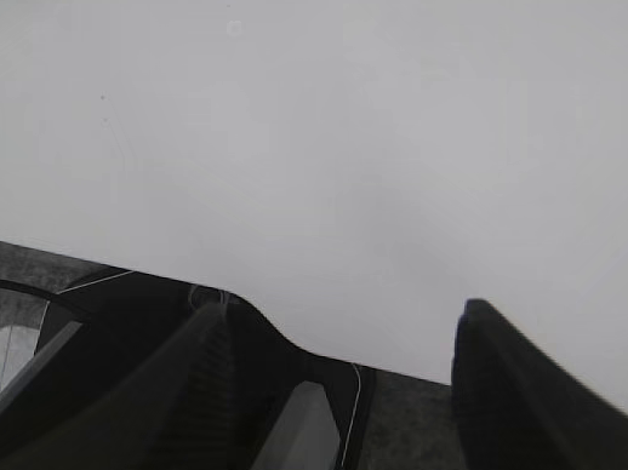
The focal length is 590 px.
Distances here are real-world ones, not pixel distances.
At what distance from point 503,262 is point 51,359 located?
0.64 m

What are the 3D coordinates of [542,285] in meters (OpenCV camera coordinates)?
(0.129, 0.028, 0.333)

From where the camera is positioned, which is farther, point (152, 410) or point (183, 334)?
point (183, 334)

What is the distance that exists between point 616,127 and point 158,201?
26.9 centimetres

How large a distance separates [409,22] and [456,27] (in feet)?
0.09

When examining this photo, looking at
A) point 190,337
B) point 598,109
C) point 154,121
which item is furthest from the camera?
point 154,121

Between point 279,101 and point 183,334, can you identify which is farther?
point 279,101

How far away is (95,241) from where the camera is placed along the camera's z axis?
36.6cm

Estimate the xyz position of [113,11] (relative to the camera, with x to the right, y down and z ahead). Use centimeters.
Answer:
(-12.2, -13.6, 36.2)

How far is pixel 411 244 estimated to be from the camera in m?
0.34

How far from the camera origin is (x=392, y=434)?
3.555ft

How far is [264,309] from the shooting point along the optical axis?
0.35m

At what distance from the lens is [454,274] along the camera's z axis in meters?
0.34

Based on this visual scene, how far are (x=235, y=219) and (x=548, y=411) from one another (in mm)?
288

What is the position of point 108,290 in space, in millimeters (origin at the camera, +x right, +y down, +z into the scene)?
(-356, 94, 1070)

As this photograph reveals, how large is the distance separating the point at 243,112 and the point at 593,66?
8.05 inches

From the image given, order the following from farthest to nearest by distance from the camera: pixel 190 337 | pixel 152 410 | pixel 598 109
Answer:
1. pixel 598 109
2. pixel 190 337
3. pixel 152 410

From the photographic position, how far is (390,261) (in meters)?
0.34

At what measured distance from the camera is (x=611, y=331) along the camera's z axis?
0.33 meters

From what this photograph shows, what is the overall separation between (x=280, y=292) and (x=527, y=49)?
7.92 inches

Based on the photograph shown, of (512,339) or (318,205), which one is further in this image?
(318,205)

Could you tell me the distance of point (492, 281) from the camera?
337 mm

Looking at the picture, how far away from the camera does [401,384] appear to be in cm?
107.9
